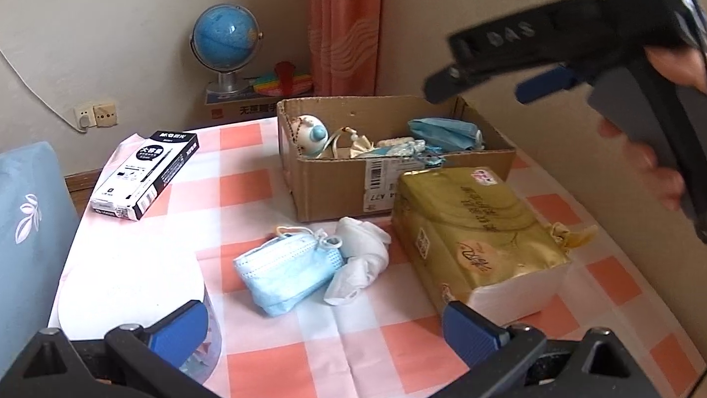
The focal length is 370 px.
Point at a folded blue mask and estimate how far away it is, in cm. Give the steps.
Location: (287, 273)
Edge pixels: (273, 238), (312, 292)
Size in pixels = √((312 − 273)² + (292 − 238)²) = 67 px
Real size ≈ 4.8 cm
Distance from the camera = focal length × real size / size in pixels = 370 × 4.8 / 67 = 26.5 cm
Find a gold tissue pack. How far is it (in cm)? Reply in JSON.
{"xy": [478, 236], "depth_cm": 24.3}
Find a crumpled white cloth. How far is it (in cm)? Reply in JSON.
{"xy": [361, 261], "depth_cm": 26.5}
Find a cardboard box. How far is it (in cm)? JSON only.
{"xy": [329, 189], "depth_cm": 32.0}
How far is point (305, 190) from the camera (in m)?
0.32
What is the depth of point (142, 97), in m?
1.15
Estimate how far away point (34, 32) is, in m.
0.85
